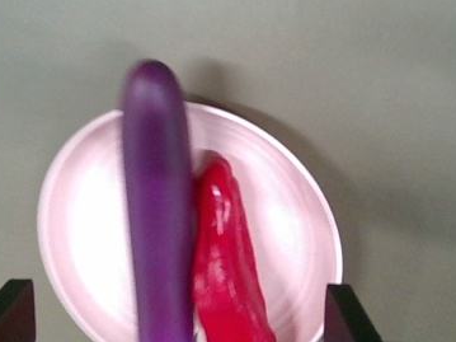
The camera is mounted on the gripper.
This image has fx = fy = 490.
* **required lateral move for the pink plate at (x=87, y=221):** left
* **the pink plate at (x=87, y=221) forward offset from the fingertips along the tool axis:** 17.3 cm
